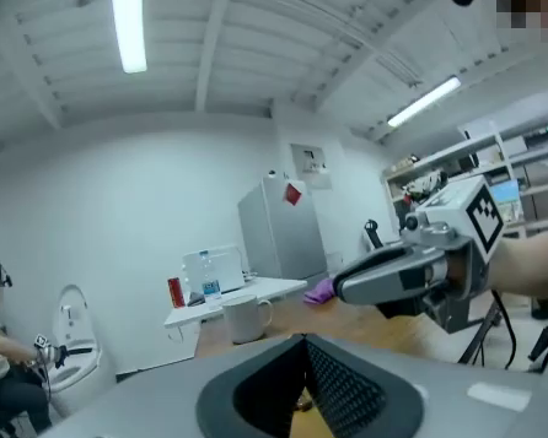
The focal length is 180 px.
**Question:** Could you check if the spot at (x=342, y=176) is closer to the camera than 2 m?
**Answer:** No.

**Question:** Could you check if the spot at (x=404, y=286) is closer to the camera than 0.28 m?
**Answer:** Yes.

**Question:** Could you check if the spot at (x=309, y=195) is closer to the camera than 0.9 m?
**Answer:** No.

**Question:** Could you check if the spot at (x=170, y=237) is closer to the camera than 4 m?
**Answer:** Yes.

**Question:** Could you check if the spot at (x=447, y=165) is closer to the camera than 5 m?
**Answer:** Yes.

